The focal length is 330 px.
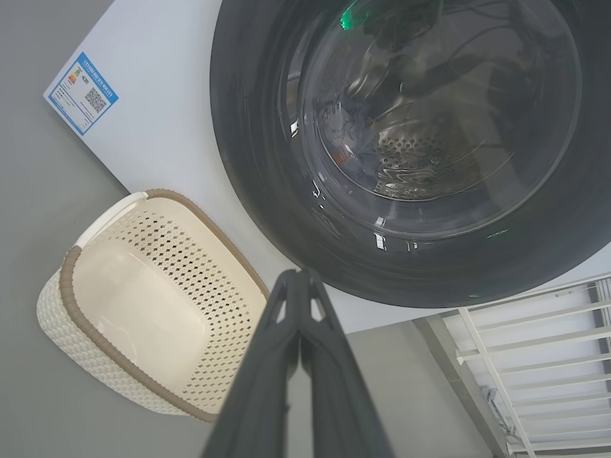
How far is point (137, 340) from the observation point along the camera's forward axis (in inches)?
19.13

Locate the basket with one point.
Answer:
(81, 301)

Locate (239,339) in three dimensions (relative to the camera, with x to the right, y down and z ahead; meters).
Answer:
(-0.104, 0.176, 0.525)

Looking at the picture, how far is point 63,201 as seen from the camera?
1.503 ft

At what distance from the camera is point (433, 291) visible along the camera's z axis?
0.412 meters

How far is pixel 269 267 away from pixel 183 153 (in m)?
0.214

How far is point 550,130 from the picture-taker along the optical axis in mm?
326

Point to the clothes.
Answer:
(352,130)

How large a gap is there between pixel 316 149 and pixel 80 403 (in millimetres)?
420

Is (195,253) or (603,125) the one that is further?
(195,253)

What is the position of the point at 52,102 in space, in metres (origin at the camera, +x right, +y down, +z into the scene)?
(-0.364, -0.182, 0.457)

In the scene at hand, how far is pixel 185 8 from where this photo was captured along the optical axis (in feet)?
1.128

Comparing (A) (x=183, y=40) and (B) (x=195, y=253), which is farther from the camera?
(B) (x=195, y=253)

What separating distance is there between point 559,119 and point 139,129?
1.631 feet

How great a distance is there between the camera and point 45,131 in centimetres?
46.7

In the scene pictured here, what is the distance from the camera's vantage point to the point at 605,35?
0.254 meters

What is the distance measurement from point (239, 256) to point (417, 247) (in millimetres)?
257

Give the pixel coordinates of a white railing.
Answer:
(561,360)

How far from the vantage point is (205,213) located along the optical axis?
48.4 centimetres
